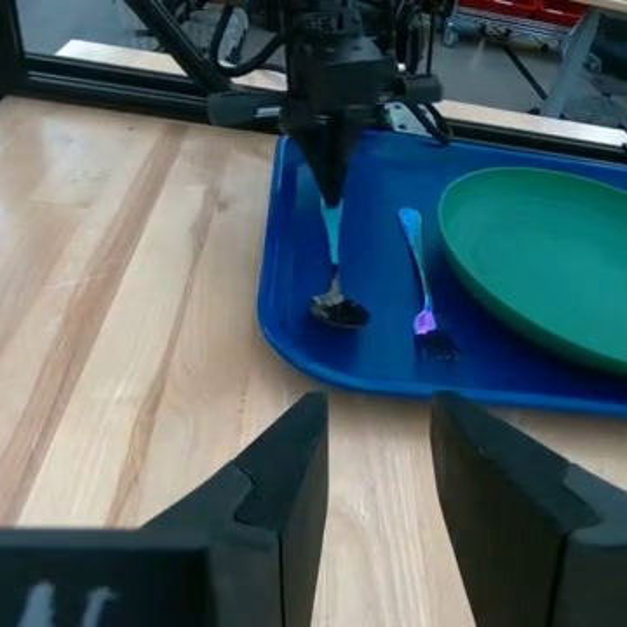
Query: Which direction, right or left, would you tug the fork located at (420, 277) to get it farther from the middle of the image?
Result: right
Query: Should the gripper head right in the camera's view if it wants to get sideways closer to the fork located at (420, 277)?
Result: yes
